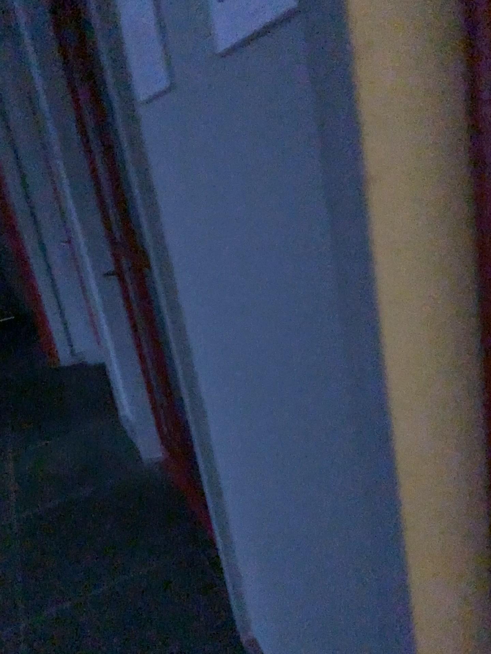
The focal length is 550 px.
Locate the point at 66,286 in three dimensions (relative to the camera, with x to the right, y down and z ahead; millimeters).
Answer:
(-1365, -259, 4184)

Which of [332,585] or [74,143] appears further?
[74,143]

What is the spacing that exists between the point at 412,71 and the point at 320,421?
0.47 metres

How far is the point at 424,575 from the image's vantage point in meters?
0.58

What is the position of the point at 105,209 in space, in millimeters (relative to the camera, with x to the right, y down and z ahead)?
(-548, -434, 2141)

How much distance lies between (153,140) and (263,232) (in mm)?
466

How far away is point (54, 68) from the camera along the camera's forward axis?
2.19m

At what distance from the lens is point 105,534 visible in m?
2.22

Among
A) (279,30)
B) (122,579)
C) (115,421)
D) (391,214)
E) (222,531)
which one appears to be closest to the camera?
(391,214)

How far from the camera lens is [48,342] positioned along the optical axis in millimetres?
4449

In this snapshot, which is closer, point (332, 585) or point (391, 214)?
point (391, 214)

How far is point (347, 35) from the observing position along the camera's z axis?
1.39 feet

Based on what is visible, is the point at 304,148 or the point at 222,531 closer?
the point at 304,148

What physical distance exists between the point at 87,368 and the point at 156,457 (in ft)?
5.82

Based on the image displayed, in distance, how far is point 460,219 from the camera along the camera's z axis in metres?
0.48

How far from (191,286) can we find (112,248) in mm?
1199

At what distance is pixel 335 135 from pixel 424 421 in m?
0.28

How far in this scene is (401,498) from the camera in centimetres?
55

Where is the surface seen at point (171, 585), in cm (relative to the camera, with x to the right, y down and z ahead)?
(-25, 92, 189)

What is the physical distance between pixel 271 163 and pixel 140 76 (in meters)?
0.52

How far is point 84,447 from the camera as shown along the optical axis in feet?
9.78

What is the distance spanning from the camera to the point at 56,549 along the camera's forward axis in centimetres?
218

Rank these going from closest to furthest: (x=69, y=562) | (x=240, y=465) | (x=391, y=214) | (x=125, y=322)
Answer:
(x=391, y=214), (x=240, y=465), (x=69, y=562), (x=125, y=322)
